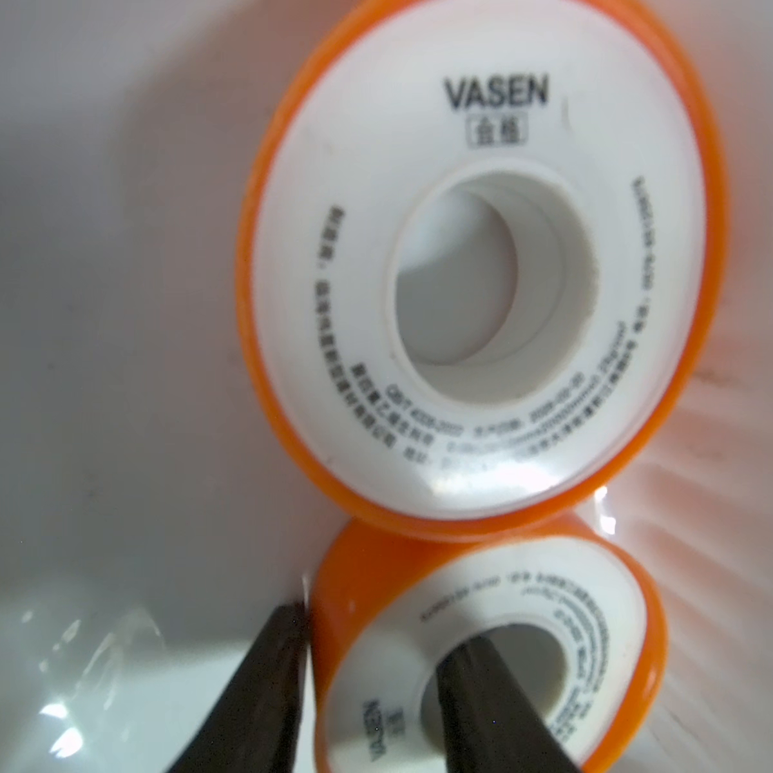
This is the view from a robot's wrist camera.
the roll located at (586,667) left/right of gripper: right
